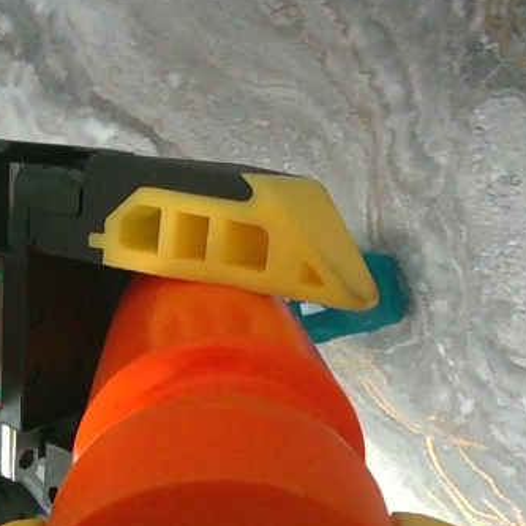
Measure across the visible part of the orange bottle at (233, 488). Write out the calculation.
Physical size: about 4.2 cm
Opposite edges: (62, 488), (376, 488)
Size in pixels = 376 - 62 = 314 px
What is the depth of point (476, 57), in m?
0.30
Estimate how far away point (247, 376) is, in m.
0.10
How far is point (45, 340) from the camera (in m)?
0.17
